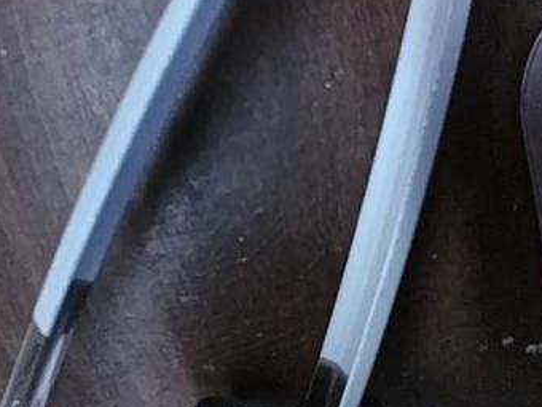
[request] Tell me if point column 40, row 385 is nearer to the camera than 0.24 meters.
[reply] Yes
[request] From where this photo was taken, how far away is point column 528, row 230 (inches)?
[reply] 3.6 inches
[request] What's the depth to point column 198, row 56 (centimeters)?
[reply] 8.8 centimeters
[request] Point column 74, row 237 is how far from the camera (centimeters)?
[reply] 9.6 centimeters
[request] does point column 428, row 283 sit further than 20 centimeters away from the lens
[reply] No
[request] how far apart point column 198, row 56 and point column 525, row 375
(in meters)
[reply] 0.089 meters
